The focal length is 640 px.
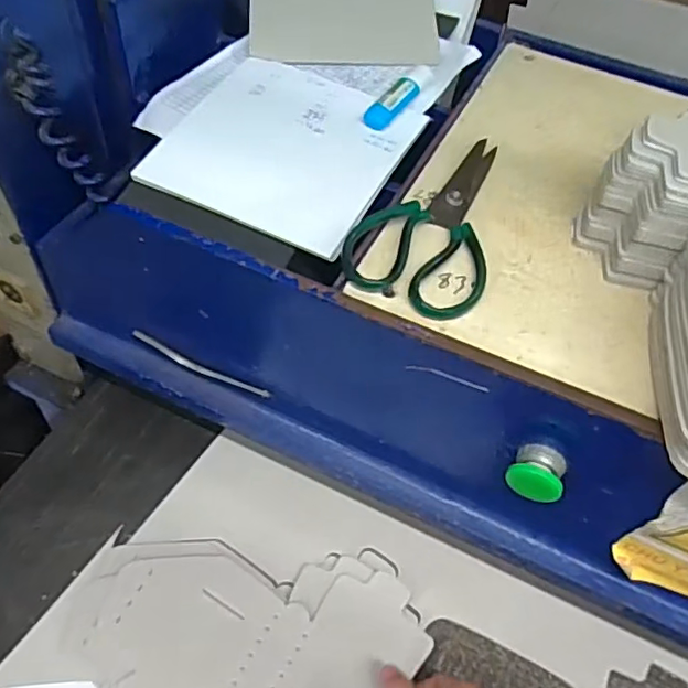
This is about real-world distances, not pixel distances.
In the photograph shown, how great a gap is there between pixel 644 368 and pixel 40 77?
50.6 centimetres

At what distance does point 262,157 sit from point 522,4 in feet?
4.45

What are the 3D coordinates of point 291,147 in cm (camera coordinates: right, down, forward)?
(-4.6, -17.5, 57.0)

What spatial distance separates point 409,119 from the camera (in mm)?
593

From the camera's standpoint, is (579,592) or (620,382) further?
(579,592)

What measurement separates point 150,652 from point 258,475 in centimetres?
19.7

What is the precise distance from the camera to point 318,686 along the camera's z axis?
54.7 cm

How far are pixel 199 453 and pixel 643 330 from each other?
0.46 meters

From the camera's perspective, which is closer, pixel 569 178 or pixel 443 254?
pixel 443 254

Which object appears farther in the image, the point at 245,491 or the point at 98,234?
the point at 245,491

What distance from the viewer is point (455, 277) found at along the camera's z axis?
474 mm

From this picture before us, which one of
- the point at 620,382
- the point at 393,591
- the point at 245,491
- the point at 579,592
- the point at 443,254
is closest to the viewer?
the point at 620,382

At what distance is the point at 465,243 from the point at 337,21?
674mm

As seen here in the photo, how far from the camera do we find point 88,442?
70.3 cm

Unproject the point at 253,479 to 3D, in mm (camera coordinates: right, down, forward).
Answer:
(-96, 143, 679)

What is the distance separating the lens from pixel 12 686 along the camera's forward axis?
0.56m

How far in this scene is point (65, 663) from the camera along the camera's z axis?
55.8 cm

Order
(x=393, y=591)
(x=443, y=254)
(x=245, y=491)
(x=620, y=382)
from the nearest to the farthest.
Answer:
(x=620, y=382)
(x=443, y=254)
(x=393, y=591)
(x=245, y=491)

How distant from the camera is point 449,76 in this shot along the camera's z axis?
2.052 feet

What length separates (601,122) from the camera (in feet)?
1.99

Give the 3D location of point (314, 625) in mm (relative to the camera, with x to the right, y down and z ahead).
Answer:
(-26, 254, 580)

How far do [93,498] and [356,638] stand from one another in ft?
0.99

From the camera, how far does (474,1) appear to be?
2.231ft
